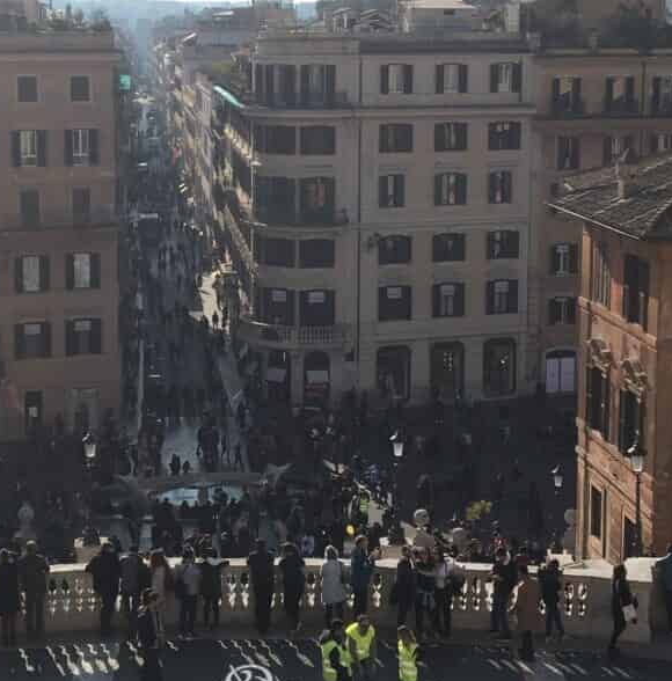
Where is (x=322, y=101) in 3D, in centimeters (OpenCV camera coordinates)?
(-51, -914, 7503)

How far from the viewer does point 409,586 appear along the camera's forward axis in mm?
26165

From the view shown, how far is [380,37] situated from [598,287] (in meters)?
31.6

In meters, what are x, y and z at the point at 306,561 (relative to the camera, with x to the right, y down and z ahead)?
(-0.41, 3.06, 27.17)

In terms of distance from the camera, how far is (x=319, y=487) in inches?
2210

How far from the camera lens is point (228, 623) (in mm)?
26815

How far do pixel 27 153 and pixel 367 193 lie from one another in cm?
1340

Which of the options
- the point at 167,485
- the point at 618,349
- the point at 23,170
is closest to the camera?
the point at 618,349

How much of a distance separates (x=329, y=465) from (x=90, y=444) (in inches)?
512

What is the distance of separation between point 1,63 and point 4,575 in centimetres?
4752

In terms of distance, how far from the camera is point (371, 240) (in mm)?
75887

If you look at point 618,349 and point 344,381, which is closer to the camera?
point 618,349

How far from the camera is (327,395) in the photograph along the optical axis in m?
75.7

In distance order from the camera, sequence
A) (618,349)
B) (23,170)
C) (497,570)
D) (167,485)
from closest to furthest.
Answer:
1. (497,570)
2. (618,349)
3. (167,485)
4. (23,170)

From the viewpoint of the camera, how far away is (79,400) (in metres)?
72.3

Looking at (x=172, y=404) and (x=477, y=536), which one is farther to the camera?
(x=172, y=404)

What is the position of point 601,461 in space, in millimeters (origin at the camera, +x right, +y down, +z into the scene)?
(6125, 2793, 45512)

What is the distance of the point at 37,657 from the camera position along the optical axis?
25669 mm

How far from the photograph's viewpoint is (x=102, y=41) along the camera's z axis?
239ft

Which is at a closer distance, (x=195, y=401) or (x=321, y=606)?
(x=321, y=606)

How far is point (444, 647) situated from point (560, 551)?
2015cm

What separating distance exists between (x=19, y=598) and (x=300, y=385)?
165ft

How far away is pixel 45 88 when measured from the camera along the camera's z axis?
71.4 metres
